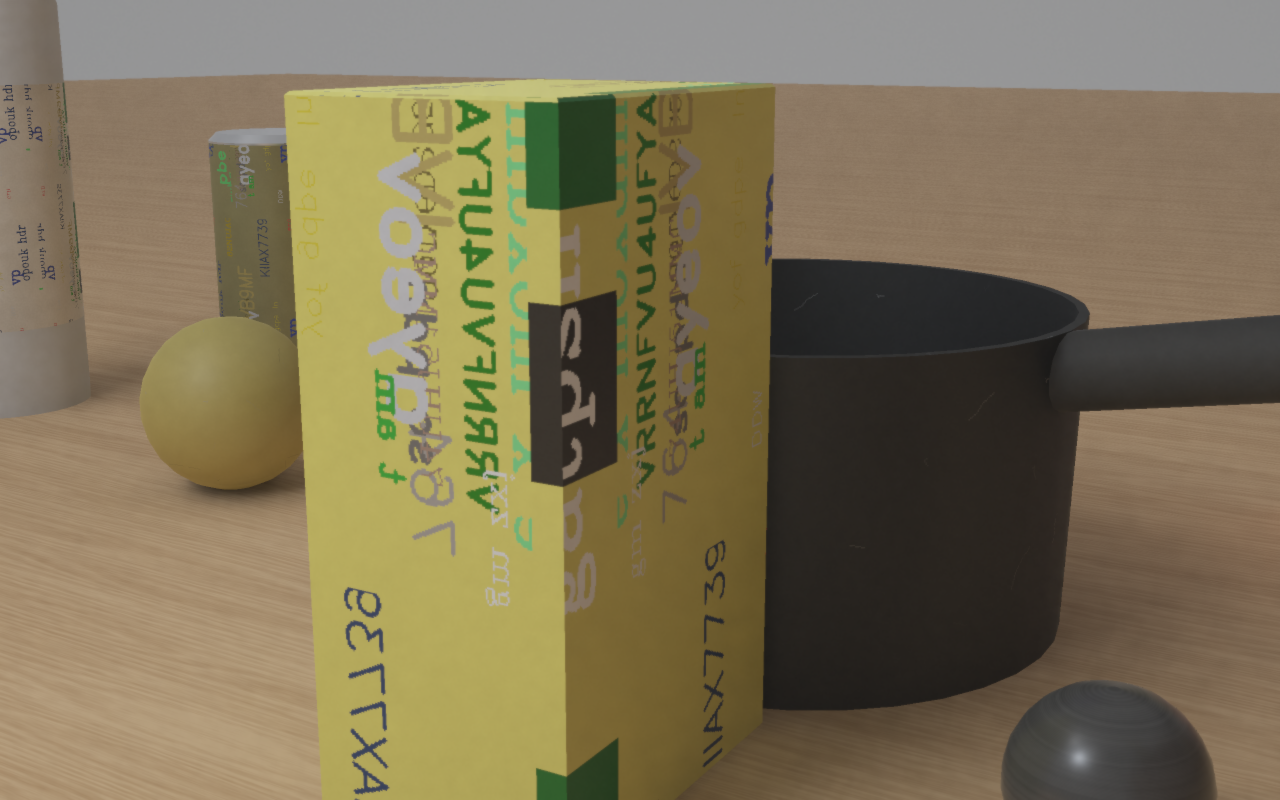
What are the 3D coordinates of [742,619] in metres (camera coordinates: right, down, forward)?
(0.025, 0.054, 0.372)

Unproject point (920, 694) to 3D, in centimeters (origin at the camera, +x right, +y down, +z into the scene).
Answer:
(7.4, 7.8, 40.3)

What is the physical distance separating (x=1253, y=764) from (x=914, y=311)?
20.2cm

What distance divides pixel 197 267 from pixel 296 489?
0.607 metres

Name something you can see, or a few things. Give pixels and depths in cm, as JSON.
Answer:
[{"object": "box", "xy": [533, 431], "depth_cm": 29.3}]

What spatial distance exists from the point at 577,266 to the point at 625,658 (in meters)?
0.088

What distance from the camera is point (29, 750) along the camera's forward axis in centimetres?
37.7

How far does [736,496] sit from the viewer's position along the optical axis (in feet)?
1.182

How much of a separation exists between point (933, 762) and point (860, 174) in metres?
1.582

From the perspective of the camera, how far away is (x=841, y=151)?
2.259 meters

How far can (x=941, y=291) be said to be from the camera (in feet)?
1.692

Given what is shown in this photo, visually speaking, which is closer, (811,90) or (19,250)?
(19,250)

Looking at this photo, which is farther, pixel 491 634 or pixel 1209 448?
pixel 1209 448

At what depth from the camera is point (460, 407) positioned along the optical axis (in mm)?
301

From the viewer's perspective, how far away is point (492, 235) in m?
0.288

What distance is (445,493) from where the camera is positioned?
0.307 m

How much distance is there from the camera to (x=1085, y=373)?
397mm

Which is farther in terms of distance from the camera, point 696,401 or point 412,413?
point 696,401
